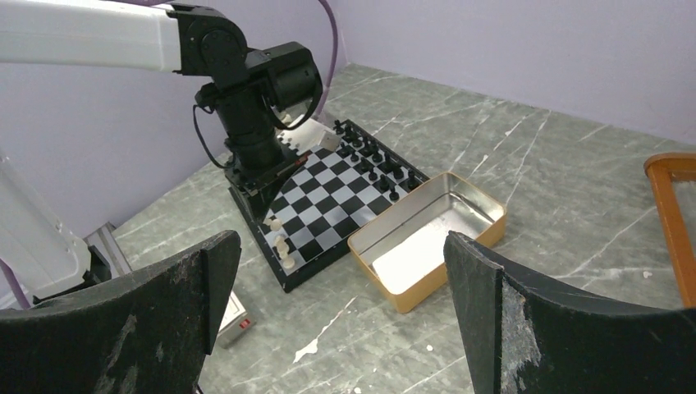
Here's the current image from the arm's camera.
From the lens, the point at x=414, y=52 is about 0.799 m away.
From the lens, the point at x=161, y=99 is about 0.705 m away.
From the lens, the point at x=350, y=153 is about 0.666 m away.
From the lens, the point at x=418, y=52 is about 0.793 m away.
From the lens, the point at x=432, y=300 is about 0.450 m away.
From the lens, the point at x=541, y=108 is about 0.654 m away.
